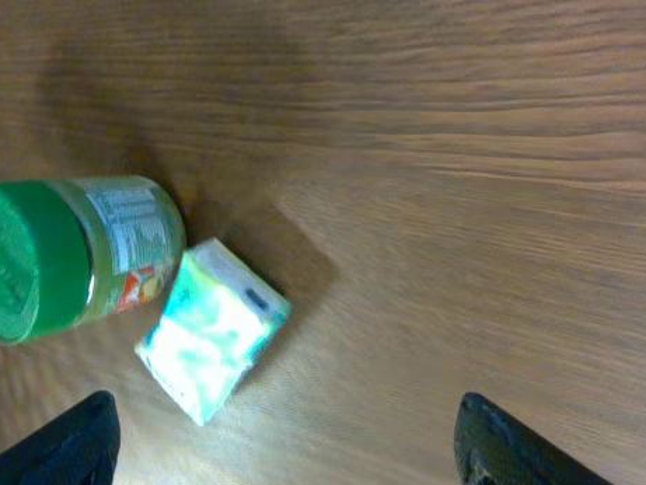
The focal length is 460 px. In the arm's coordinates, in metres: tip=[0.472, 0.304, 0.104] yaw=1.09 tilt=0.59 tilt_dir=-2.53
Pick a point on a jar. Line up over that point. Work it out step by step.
Jar: at (69, 244)
Where the gripper would land: (414, 302)
Offset right in the image ~ -0.115 m
Offset up in the image ~ 0.024 m
Image right, in the arm's axes = (cos(yaw), sin(yaw)) = (cos(1.09), sin(1.09)) = (0.462, 0.887)
Image up, in the arm's axes = (-sin(yaw), cos(yaw)) = (-0.887, 0.462)
Move = offset right * image right + offset up * image up = -0.115 * (0.462, 0.887) + 0.024 * (-0.887, 0.462) = (-0.074, -0.091) m
Goal = tip + move = (0.472, 0.304) + (-0.074, -0.091) = (0.398, 0.213) m
Distance to move = sqrt((-0.074)**2 + (-0.091)**2) = 0.117 m
Lined up already (within 0.02 m)? 0.117 >= 0.02, so no
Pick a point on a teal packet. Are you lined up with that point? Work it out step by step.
Teal packet: at (224, 314)
Where the gripper would land: (414, 302)
Offset right in the image ~ -0.072 m
Offset up in the image ~ -0.008 m
Image right, in the arm's axes = (cos(yaw), sin(yaw)) = (cos(1.09), sin(1.09)) = (0.462, 0.887)
Image up, in the arm's axes = (-sin(yaw), cos(yaw)) = (-0.887, 0.462)
Move = offset right * image right + offset up * image up = -0.072 * (0.462, 0.887) + (-0.008) * (-0.887, 0.462) = (-0.026, -0.068) m
Goal = tip + move = (0.472, 0.304) + (-0.026, -0.068) = (0.446, 0.236) m
Distance to move = sqrt((-0.026)**2 + (-0.068)**2) = 0.073 m
Lined up (within 0.02 m)? 0.073 >= 0.02, so no
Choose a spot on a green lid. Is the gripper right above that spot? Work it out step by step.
Green lid: at (16, 236)
Where the gripper would land: (414, 302)
Offset right in the image ~ -0.128 m
Offset up in the image ~ 0.028 m
Image right, in the arm's axes = (cos(yaw), sin(yaw)) = (cos(1.09), sin(1.09)) = (0.462, 0.887)
Image up, in the arm's axes = (-sin(yaw), cos(yaw)) = (-0.887, 0.462)
Move = offset right * image right + offset up * image up = -0.128 * (0.462, 0.887) + 0.028 * (-0.887, 0.462) = (-0.084, -0.101) m
Goal = tip + move = (0.472, 0.304) + (-0.084, -0.101) = (0.388, 0.203) m
Distance to move = sqrt((-0.084)**2 + (-0.101)**2) = 0.131 m
Lined up (within 0.02 m)? 0.131 >= 0.02, so no
